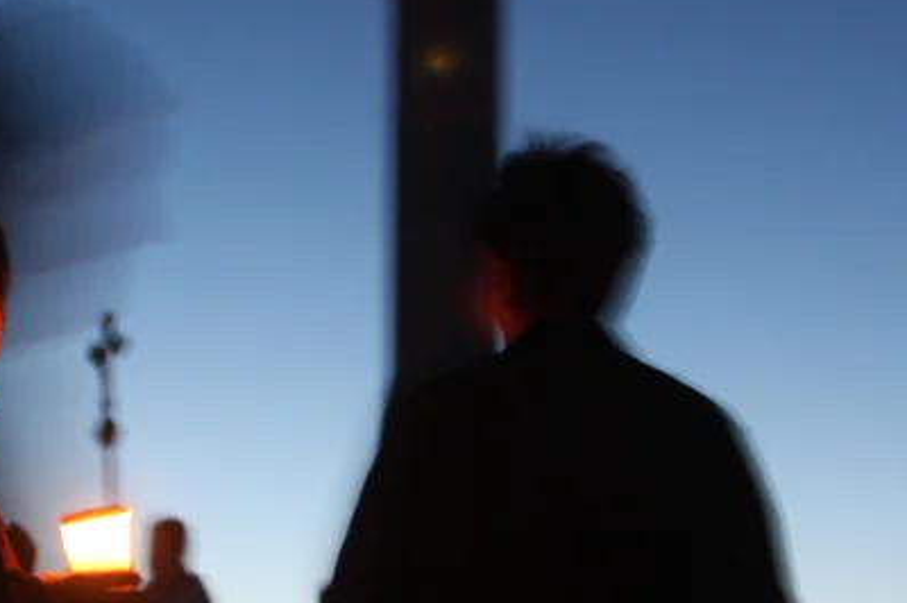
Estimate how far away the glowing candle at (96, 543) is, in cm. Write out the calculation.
Endpoints: (59, 532), (133, 532)
Physical size: about 10.2 cm
Apparent size = 133 - 59 = 74 px
Focal length: about 1810 px
Depth = focal length * physical size / apparent size = 1810 * 10.2 / 74 = 249.5 cm
